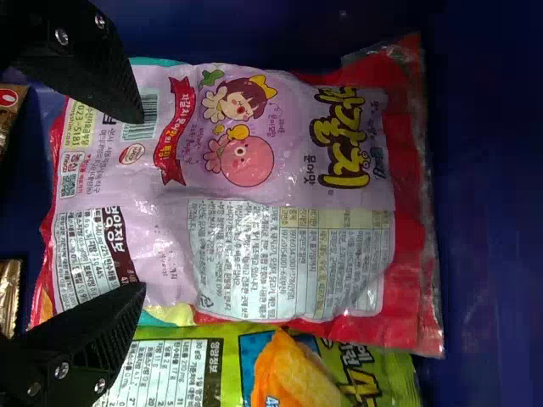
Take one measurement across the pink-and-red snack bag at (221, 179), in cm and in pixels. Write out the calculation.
Real size ≈ 19.9 cm
Opposite edges: (54, 166), (430, 196)
Size in the image = sqrt((430 - 54)^2 + (196 - 166)^2) = 377 px
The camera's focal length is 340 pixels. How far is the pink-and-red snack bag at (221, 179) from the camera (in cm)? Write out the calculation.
Distance = focal length * real size / size in the image = 340 * 19.9 / 377 = 17.9 cm
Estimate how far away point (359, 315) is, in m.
0.174
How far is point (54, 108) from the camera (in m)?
0.245
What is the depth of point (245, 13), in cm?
17.4
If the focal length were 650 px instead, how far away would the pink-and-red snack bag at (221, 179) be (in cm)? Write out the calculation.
Distance = focal length * real size / size in the image = 650 * 19.9 / 377 = 34.3 cm
